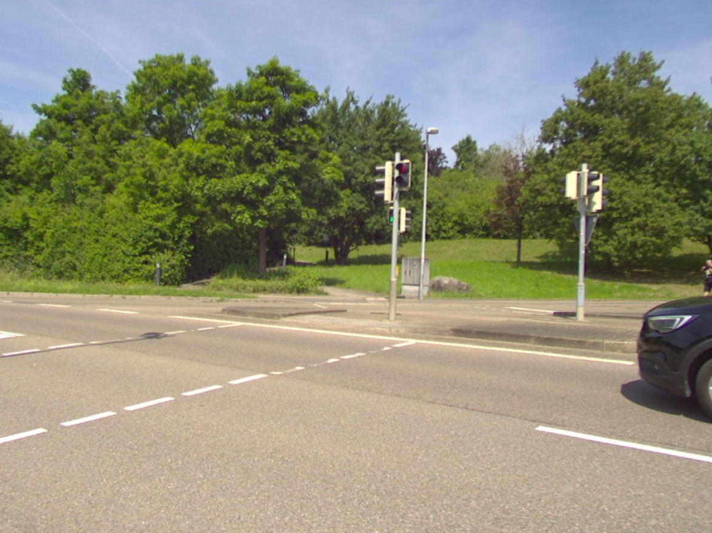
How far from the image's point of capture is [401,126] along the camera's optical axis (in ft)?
139

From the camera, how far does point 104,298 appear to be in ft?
66.5

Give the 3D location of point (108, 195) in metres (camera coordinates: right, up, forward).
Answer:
(-15.25, 4.26, 35.73)

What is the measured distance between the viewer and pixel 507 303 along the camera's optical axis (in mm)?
24159

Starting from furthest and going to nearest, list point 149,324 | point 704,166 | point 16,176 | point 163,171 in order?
1. point 16,176
2. point 704,166
3. point 163,171
4. point 149,324

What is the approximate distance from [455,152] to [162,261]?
53868 mm

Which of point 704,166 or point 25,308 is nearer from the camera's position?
point 25,308

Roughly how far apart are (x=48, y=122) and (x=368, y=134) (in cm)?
2142

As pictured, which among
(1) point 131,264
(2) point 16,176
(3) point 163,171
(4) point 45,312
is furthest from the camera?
(2) point 16,176

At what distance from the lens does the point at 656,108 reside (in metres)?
32.5

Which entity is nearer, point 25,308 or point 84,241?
point 25,308

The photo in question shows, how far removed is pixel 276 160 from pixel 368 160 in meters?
18.2

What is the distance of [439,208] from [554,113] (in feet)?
73.9

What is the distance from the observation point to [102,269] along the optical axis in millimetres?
27658

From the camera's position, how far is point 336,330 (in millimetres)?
11788

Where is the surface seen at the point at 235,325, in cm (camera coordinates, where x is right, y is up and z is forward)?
(-247, -119, 1220)

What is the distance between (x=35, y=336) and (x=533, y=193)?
3066 cm

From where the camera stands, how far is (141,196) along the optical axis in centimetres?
2824

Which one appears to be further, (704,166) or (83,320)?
(704,166)

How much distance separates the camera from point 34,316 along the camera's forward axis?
13756mm

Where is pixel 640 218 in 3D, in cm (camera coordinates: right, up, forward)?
(1437, 241, 3221)

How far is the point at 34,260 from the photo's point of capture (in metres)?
31.7

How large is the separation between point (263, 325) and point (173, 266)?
55.8 feet
